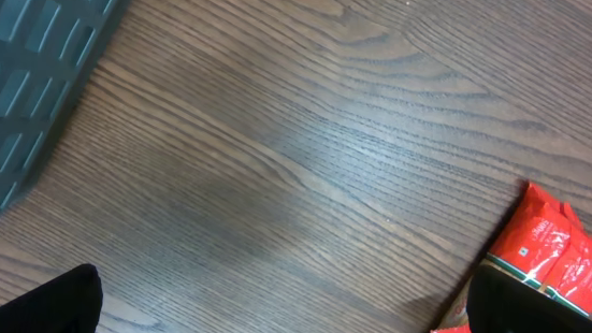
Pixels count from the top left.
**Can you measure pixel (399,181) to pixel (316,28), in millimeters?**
135 millimeters.

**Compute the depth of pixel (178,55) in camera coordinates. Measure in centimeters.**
26.0 centimeters.

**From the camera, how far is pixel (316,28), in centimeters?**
26.7 centimeters.

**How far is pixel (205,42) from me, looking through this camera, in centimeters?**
26.1 centimeters.

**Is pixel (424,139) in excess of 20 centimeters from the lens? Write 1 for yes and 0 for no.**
1

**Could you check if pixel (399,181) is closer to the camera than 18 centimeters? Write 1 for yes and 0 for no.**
0

